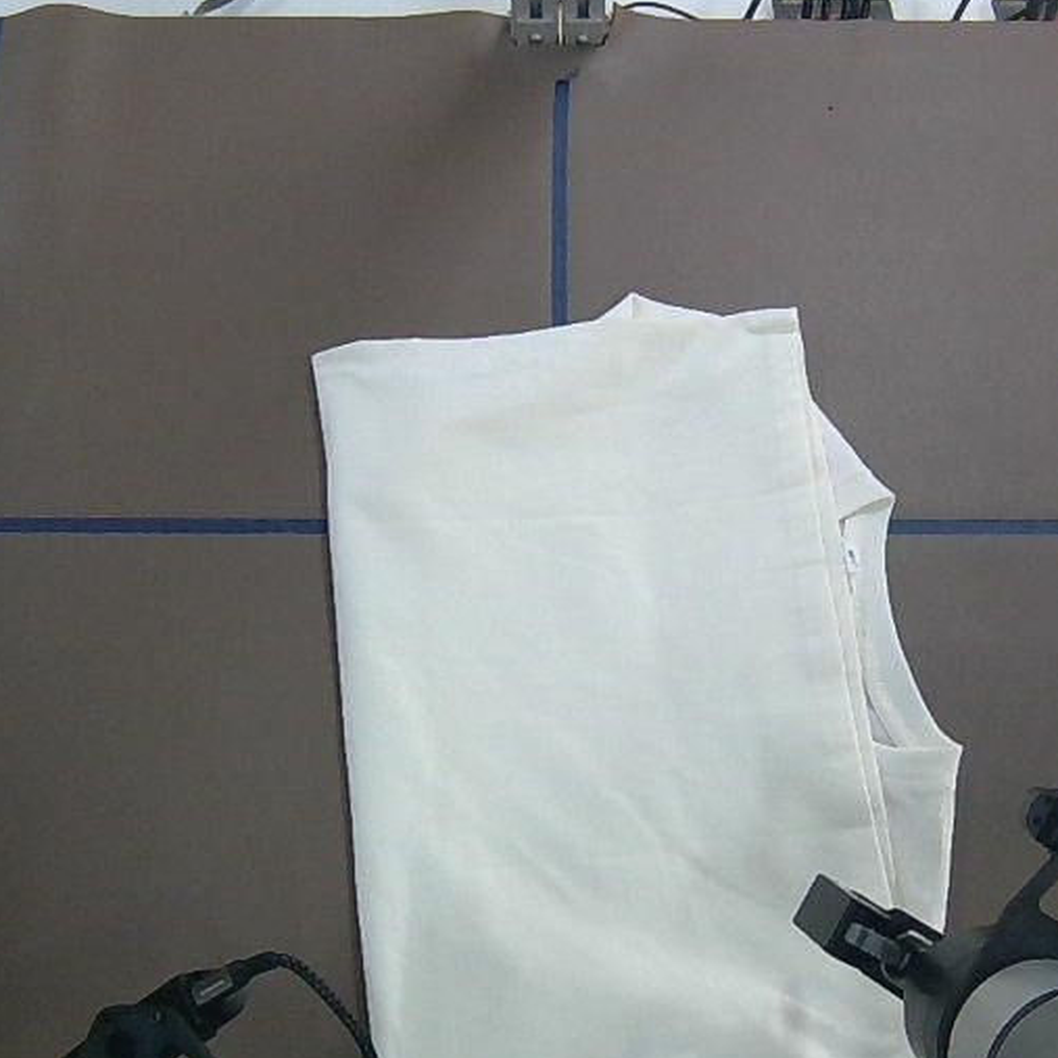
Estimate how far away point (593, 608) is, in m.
0.867
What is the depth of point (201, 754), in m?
0.850
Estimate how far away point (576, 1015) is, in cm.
77.0
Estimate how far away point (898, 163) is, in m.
0.995
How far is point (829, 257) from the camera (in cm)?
97.4
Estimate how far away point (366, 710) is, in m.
0.836
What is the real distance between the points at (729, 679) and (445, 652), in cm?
16.7
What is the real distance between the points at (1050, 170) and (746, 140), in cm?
20.9
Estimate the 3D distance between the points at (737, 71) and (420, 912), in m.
0.635
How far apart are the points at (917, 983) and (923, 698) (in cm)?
27.6
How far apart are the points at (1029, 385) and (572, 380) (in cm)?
29.5
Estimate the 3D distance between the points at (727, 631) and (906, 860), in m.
0.171
